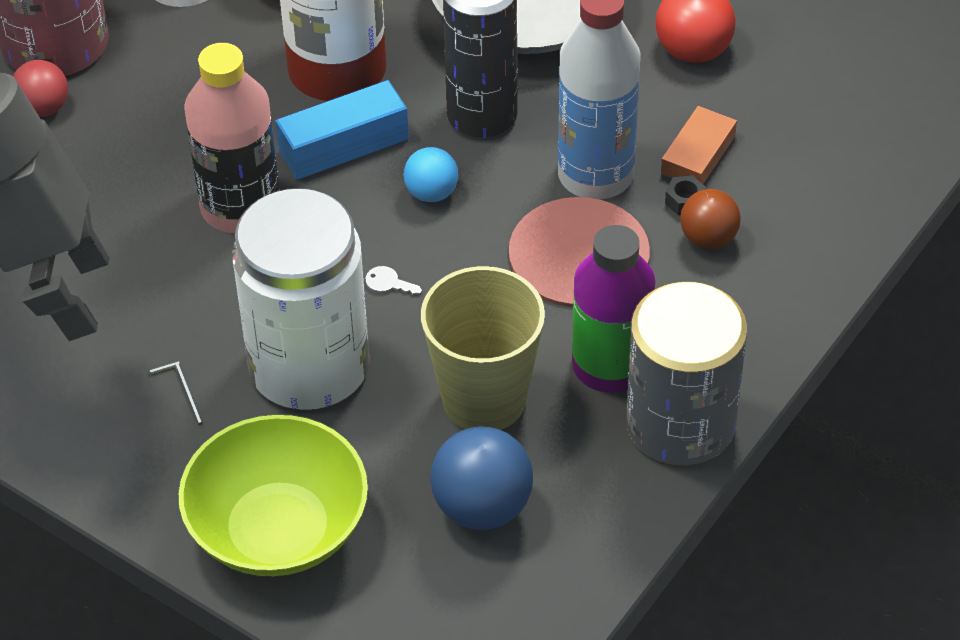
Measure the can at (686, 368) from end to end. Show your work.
Physical span ≈ 12.5 cm
Edges: (681, 464), (691, 282)
Apparent span = √((691 - 681)² + (464 - 282)²) = 182 px
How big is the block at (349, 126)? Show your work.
Physical span ≈ 9.8 cm
Edges: (280, 151), (405, 107)
Apparent span = √((405 - 280)² + (151 - 107)²) = 133 px
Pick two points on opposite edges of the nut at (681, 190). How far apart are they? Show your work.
Physical span ≈ 2.9 cm
Edges: (667, 205), (694, 178)
Apparent span = √((694 - 667)² + (205 - 178)²) = 38 px
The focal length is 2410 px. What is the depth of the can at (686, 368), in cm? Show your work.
Depth = focal length · physical span / apparent span = 2410 · 12.5 / 182 = 165.5 cm
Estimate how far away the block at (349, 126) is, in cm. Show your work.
Depth = focal length · physical span / apparent span = 2410 · 9.8 / 133 = 177.6 cm
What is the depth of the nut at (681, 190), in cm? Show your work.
Depth = focal length · physical span / apparent span = 2410 · 2.9 / 38 = 183.9 cm
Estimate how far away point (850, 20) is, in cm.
187.4
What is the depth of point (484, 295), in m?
1.61
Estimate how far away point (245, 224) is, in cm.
156.0
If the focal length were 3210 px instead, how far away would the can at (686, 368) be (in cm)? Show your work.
Depth = focal length · physical span / apparent span = 3210 · 12.5 / 182 = 220.5 cm
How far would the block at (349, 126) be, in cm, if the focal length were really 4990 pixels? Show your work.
Depth = focal length · physical span / apparent span = 4990 · 9.8 / 133 = 367.7 cm
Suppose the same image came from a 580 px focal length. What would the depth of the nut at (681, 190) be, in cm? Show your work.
Depth = focal length · physical span / apparent span = 580 · 2.9 / 38 = 44.3 cm
